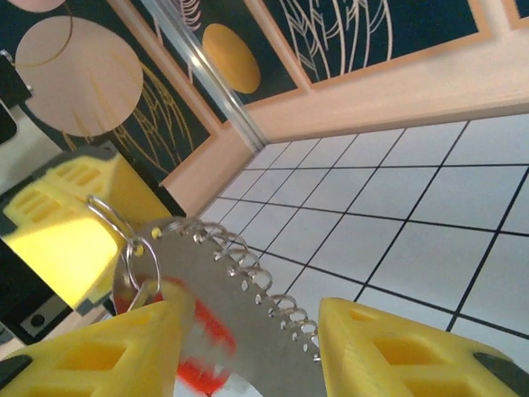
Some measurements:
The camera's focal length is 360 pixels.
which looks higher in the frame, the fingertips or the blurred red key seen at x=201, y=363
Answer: the fingertips
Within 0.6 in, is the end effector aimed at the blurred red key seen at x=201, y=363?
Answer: no
